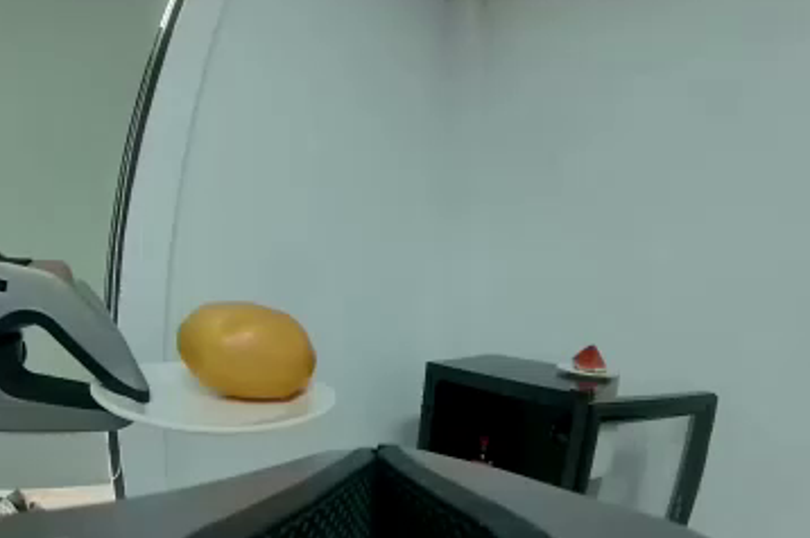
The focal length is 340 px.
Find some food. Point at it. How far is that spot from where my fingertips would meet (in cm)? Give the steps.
Where the fingertips would meet: at (360, 448), depth ≈ 10.7 cm
Food: at (243, 351), depth ≈ 18.9 cm
Ahead = object depth - fingertip depth = 18.9 - 10.7 = 8.2 cm
Right of the fingertips ≈ -7.3 cm
Down from the fingertips ≈ -1.6 cm
Straight-line distance = sqrt(ahead^2 + right^2 + down^2) = sqrt(8.2^2 + (-7.3)^2 + (-1.6)^2) = 11.1 cm
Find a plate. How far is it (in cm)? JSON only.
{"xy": [220, 408], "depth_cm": 18.6}
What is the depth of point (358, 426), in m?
1.013
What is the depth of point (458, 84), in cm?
129.1
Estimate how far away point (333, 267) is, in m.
0.948
